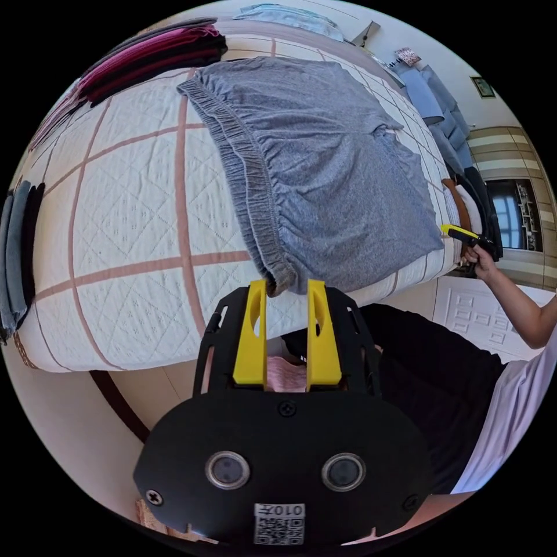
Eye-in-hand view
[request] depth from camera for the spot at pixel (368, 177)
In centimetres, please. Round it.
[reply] 24cm
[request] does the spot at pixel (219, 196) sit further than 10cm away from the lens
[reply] yep
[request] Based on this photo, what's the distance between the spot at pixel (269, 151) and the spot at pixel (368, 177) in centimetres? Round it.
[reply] 19cm
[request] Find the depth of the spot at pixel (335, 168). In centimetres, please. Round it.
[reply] 21cm
